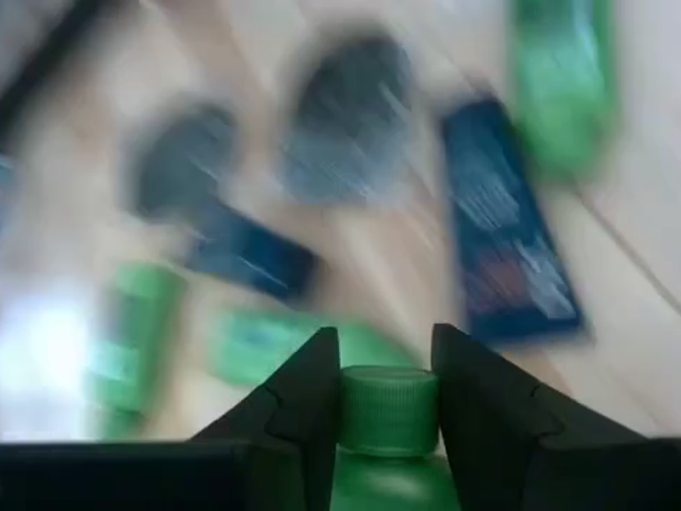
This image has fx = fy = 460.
How far is the green bottle near 385,425 from me, looking through this camera (mm)? Format: JSON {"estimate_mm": 82}
Is the separation between the point at 549,71 and the camera under 80 millimeters? Format: JSON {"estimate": false}
How far is the green bottle near 385,425 from the point at 519,203 (mm)? Format: JSON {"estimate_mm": 119}
Am I right that the point at 355,247 is closer to the camera than the point at 473,479, or not? Format: JSON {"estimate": false}
Does the point at 144,291 lie farther from the camera than the point at 607,374? Format: JSON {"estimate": true}
What's the distance from my viewpoint to the point at 586,335 (mm)? Format: JSON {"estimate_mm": 166}
Roughly how far is the point at 355,247 from the point at 144,291 in the actual scene (mm)? Format: JSON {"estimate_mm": 126}
